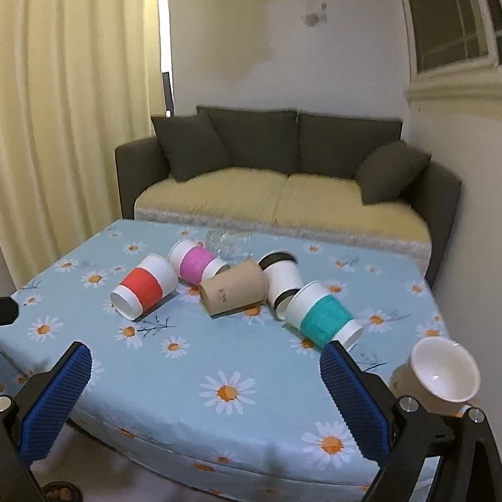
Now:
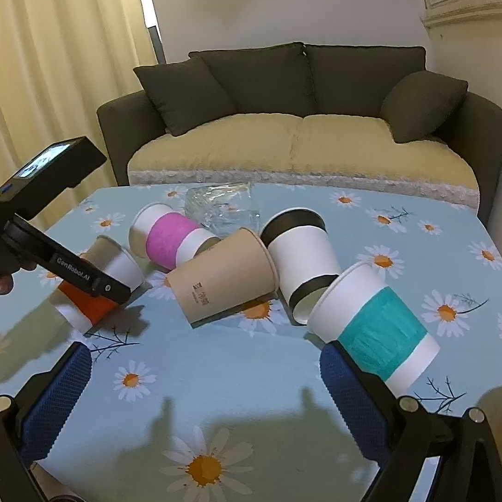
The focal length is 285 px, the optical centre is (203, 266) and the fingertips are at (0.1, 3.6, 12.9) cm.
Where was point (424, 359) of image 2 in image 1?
[350, 331]
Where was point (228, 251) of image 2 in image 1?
[239, 272]
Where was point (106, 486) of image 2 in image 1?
[158, 408]
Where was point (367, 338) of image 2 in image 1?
[319, 318]
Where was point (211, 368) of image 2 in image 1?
[226, 340]
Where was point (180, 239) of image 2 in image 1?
[205, 263]
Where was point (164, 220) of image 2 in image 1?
[193, 250]
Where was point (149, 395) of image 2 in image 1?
[186, 354]
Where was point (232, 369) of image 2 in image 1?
[239, 341]
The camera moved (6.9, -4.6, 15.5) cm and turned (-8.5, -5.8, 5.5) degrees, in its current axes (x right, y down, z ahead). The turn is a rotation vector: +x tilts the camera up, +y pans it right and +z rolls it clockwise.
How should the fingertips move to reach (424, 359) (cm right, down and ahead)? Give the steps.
Match in image 1: (350, 331)
Lens distortion: too large to triangulate
Estimated depth ~ 13.4 cm
Right of the camera ~ 14.2 cm
Down from the camera ~ 6.0 cm
Offset = (right, down, depth) - fingertips = (14.2, 6.0, 13.4) - (0.1, 3.6, 12.9) = (14.1, 2.4, 0.5) cm
If I closed now, would that point be between the fingertips? no
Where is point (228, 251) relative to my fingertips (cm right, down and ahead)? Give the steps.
Match in image 1: (239, 272)
Lens distortion: small
With the camera's turn undone = (239, 272) rotated by (8.5, 5.8, -5.5) degrees = (268, 224)
Shift in x = 268 - 228 = 40 px
Pixels from centre = 268 - 203 = 65 px
Depth = (focal length * move right - pixels from centre * move ahead) / shift = (285 * 6.9 - 65 * 15.5) / 40 = (1966.5 - 1007.5) / 40 = 959 / 40 = 24.0 cm
Right of the camera = (x - centre x) * depth / focal length = (228 - 203) * 24.0 / 285 = 2.1 cm
Down from the camera = (y - centre y) * depth / focal length = (251 - 266) * 24.0 / 285 = -1.3 cm
Offset = (right, down, depth) - fingertips = (2.1, -1.3, 24.0) - (0.1, 3.6, 12.9) = (2.0, -4.9, 11.1) cm
If I closed now, would that point be between the fingertips? no
